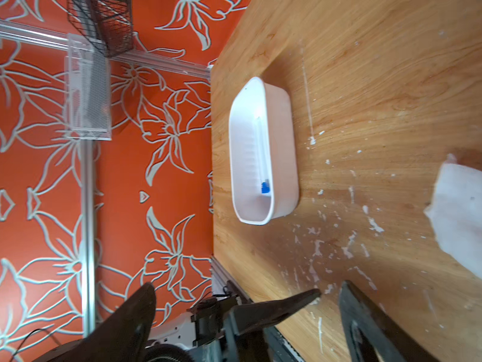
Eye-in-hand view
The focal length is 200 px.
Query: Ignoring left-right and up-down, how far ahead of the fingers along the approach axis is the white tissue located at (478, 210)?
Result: Along where the gripper points, the separation between its tips and the white tissue located at (478, 210) is 0.07 m.
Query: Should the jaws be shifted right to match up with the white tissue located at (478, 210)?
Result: Yes
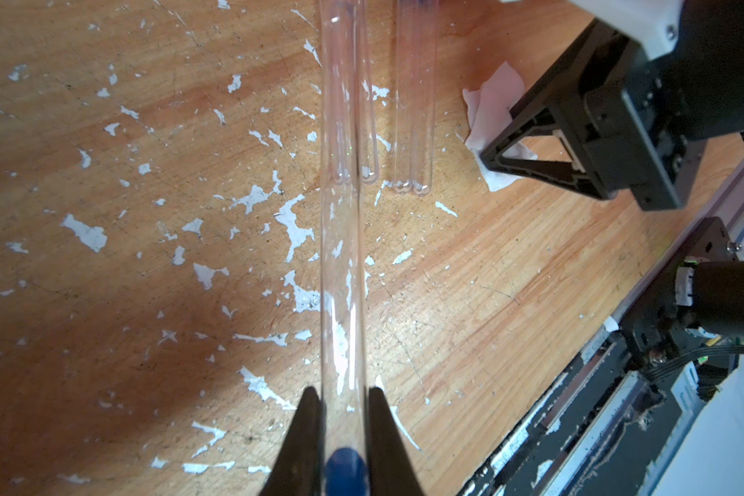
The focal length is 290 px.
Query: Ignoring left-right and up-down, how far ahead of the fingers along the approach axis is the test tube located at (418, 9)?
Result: Along where the gripper points, the separation between its tips and the test tube located at (418, 9) is 0.20 m.
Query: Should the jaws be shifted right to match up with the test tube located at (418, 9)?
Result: Yes
